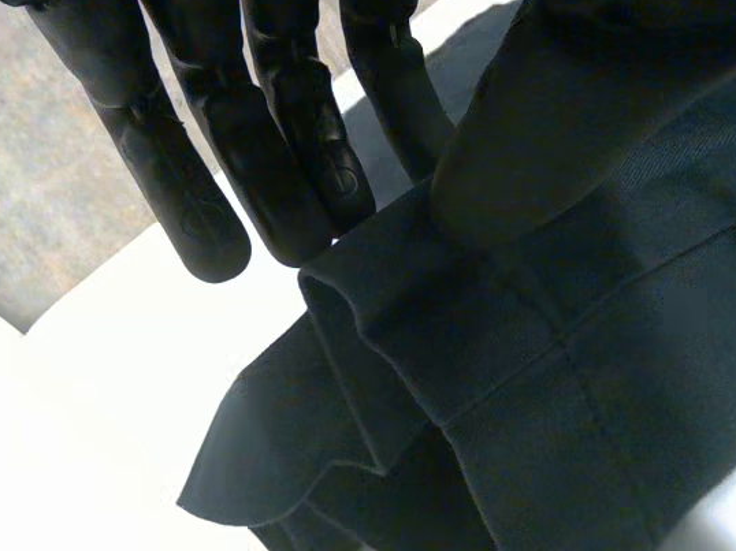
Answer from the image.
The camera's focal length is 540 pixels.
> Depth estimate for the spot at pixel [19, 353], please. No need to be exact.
63 cm.
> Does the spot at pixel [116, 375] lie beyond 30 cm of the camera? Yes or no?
Yes.
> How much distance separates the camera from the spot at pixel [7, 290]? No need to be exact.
69 cm.
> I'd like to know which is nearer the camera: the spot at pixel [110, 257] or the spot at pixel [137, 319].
The spot at pixel [137, 319].
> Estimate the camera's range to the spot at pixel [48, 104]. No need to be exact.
63 cm.
